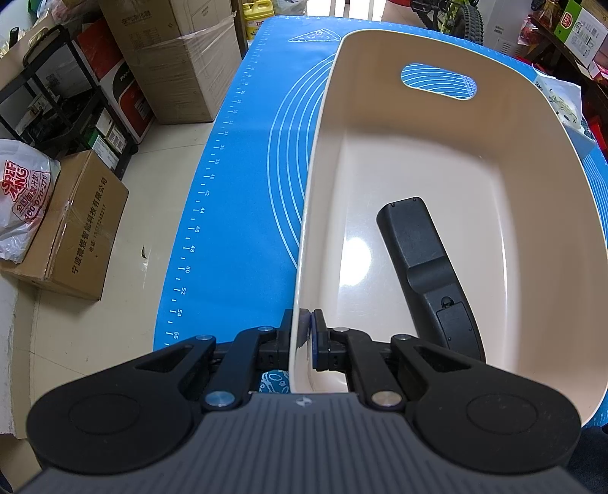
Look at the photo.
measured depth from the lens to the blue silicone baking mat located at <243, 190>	10.4 inches.
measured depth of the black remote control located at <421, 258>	8.4 inches.
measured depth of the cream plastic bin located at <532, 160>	7.6 inches.
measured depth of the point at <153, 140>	35.7 inches.
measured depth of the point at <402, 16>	51.8 inches.
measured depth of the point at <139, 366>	2.6 inches.
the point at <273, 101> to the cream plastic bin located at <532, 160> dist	11.5 inches.
